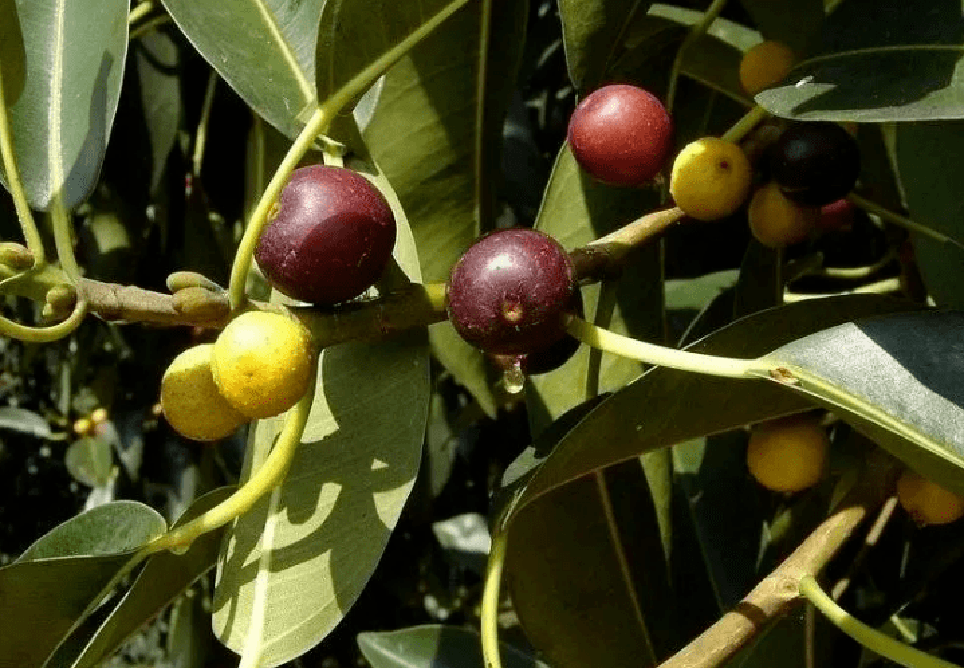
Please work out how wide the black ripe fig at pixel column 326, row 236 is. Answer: Roughly 0.5 in
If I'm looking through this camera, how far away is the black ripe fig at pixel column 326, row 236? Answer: Roughly 6.0 in
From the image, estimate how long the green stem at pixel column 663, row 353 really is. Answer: Roughly 0.7 in
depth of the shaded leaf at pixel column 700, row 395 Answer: Roughly 6.5 in
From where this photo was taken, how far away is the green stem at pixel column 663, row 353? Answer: Roughly 5.9 in
